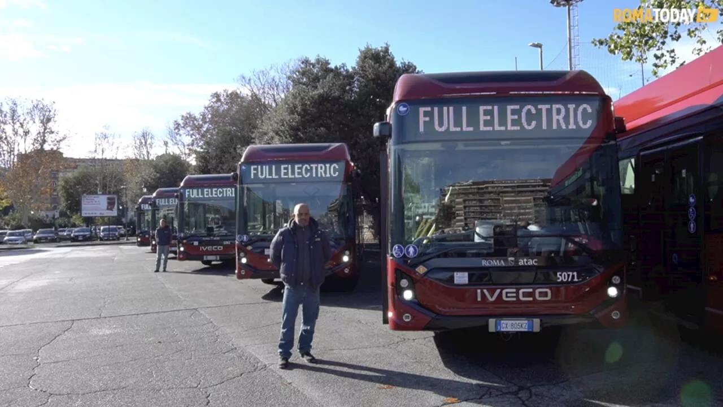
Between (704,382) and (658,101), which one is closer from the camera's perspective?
(704,382)

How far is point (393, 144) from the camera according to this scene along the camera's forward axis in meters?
6.39

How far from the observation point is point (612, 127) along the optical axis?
247 inches

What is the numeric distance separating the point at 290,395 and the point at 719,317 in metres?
4.43

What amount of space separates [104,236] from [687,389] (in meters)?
62.2

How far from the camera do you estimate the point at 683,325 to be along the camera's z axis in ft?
23.9

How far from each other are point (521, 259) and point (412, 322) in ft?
4.20

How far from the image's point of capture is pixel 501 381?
19.5ft

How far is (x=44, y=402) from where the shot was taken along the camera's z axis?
219 inches

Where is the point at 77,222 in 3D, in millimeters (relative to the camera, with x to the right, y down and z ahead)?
(-35029, 2335, 74438)

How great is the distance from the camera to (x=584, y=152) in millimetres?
6242

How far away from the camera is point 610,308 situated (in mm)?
6074

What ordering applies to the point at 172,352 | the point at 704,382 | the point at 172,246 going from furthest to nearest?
the point at 172,246, the point at 172,352, the point at 704,382

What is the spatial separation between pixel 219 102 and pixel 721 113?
44799 mm

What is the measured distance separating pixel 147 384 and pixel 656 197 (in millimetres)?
6667

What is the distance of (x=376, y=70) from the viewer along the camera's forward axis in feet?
75.0

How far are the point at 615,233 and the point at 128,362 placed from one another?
559cm

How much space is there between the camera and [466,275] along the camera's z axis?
610cm

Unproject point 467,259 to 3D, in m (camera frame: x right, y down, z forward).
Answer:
(1.08, 0.57, 6.11)

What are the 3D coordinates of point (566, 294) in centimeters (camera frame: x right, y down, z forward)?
(206, 91, 605)

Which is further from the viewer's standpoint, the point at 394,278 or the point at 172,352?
the point at 172,352

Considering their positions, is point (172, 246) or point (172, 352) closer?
point (172, 352)

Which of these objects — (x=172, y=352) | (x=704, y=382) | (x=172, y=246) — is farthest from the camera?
(x=172, y=246)
